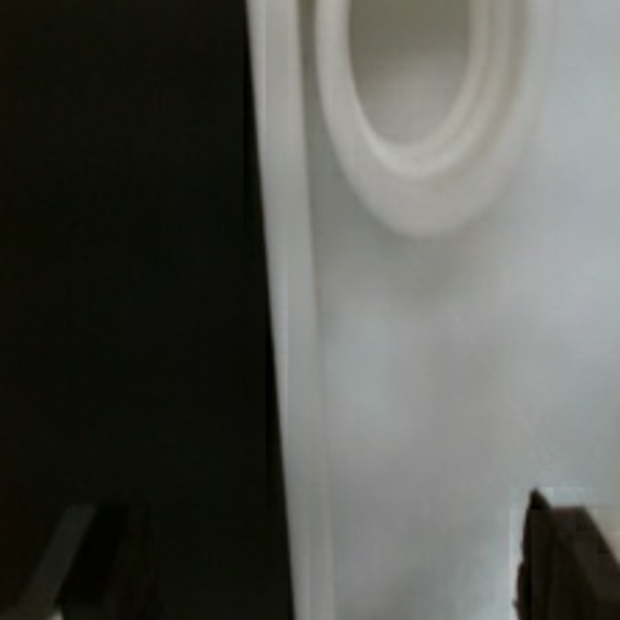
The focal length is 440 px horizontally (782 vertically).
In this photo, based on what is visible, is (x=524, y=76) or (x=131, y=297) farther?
(x=131, y=297)

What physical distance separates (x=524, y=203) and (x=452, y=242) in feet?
0.050

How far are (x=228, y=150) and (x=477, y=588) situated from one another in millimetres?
82

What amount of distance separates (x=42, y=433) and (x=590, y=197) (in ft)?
0.403

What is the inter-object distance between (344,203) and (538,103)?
0.038m

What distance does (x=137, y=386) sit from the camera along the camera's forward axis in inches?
3.86

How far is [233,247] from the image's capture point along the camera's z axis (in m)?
0.093

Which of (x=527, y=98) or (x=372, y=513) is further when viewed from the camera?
(x=372, y=513)

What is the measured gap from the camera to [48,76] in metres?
0.087

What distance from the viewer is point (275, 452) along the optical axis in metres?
0.101

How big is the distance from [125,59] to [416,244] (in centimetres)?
6.2

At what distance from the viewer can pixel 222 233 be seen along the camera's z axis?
9.2cm

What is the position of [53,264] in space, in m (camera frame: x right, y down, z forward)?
(-0.055, -0.005, 0.093)

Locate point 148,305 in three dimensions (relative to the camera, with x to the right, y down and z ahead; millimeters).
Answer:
(-36, 0, 95)

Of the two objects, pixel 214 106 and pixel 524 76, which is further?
pixel 214 106

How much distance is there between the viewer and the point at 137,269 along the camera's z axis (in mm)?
94

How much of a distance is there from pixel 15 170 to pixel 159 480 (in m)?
0.048

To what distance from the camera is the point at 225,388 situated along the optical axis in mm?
98

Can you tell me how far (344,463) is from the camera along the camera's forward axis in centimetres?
10.1

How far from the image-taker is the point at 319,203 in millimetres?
92

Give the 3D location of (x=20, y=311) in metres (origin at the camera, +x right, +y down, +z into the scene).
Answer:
(-0.064, 0.001, 0.095)
